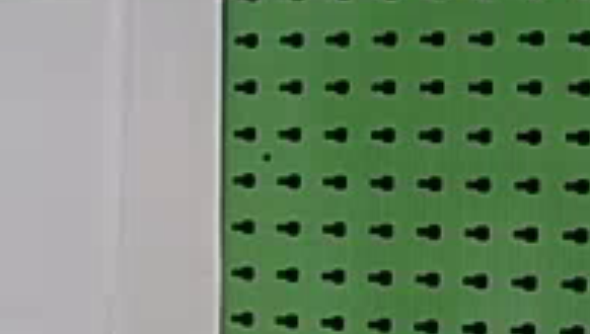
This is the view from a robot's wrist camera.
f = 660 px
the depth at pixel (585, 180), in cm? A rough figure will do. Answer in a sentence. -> The scene depth at pixel (585, 180) is 63 cm.
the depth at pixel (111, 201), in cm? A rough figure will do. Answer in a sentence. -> Along the camera's viewing axis, pixel (111, 201) is 52 cm out.
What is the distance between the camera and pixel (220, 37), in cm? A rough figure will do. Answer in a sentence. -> Pixel (220, 37) lies at roughly 73 cm from the camera.
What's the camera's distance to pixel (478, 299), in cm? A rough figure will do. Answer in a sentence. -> The depth of pixel (478, 299) is 65 cm.
